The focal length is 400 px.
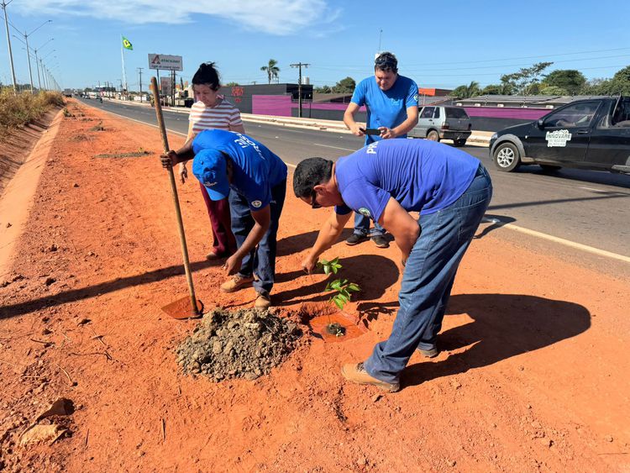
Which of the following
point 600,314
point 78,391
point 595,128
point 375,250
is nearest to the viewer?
point 78,391

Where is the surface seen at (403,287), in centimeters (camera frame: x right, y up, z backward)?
(51, -30, -233)

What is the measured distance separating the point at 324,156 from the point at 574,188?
638 centimetres

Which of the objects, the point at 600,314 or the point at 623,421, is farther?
the point at 600,314

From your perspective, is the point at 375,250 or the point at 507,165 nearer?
the point at 375,250

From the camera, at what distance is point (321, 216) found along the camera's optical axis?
5.91 metres

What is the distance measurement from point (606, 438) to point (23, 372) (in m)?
3.48

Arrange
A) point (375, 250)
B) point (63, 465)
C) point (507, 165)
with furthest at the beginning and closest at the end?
point (507, 165), point (375, 250), point (63, 465)

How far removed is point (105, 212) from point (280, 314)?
4.06 metres

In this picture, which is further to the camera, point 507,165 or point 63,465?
point 507,165

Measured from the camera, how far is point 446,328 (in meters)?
3.16

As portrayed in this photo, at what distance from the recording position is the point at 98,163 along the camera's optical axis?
10.1 m

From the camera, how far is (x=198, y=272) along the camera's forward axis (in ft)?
13.4

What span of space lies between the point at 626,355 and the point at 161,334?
3.32 m

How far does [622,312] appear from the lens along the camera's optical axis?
10.8 ft

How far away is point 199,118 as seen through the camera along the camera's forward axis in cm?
386

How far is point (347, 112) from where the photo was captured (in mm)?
4414

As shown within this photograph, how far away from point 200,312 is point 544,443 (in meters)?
2.53

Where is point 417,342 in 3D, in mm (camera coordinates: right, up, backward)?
(593, -615, -2336)

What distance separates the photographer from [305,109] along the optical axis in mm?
41000

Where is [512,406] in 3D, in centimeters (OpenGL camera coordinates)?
(116, -99, -235)

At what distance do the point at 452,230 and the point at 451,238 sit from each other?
0.14 ft

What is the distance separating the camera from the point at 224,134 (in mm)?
2998
